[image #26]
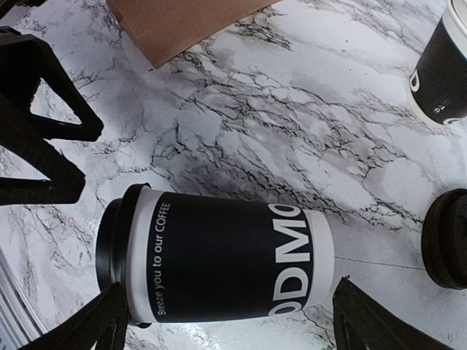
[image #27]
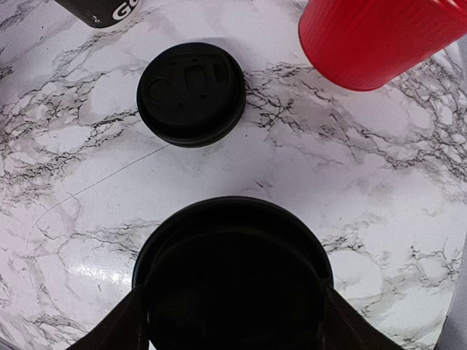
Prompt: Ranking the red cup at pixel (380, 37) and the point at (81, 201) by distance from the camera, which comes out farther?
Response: The point at (81, 201).

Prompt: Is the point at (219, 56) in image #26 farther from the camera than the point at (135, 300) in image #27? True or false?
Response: True.

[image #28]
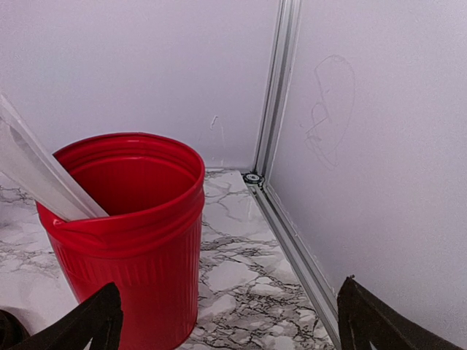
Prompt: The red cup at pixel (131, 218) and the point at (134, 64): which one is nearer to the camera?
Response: The red cup at pixel (131, 218).

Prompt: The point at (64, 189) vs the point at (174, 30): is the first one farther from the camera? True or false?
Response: False.

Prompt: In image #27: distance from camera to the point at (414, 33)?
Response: ~95 mm.

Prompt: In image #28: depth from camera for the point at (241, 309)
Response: ~223 mm.

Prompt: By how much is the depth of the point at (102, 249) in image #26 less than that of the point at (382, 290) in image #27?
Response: 92 mm.

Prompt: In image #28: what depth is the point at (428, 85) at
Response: ~172 mm.

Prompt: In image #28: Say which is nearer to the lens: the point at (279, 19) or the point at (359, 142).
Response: The point at (359, 142).

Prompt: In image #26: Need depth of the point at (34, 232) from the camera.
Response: ~207 mm.

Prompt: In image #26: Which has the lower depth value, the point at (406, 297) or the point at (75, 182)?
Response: The point at (75, 182).

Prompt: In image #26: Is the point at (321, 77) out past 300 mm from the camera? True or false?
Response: False.

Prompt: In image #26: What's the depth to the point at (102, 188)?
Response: ~209 mm.

